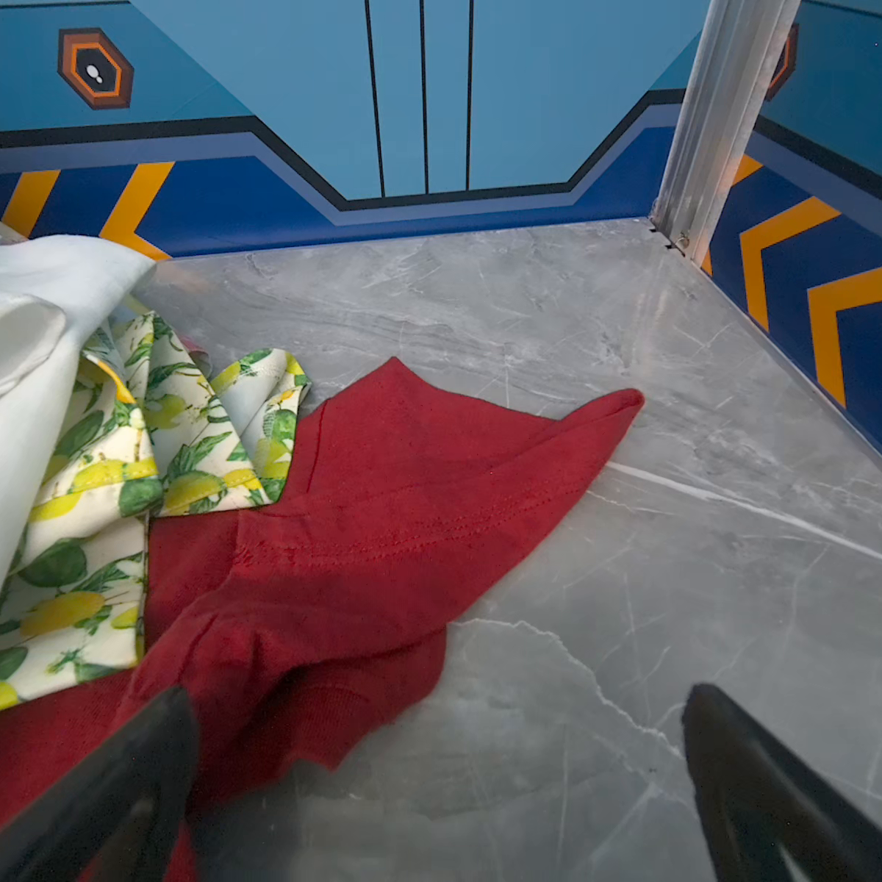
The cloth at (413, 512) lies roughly 12 cm from the fingertips.
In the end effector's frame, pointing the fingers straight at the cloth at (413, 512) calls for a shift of 1 cm to the left and 4 cm down.
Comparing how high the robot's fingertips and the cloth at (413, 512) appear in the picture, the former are lower.
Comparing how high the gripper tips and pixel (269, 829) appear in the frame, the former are higher.
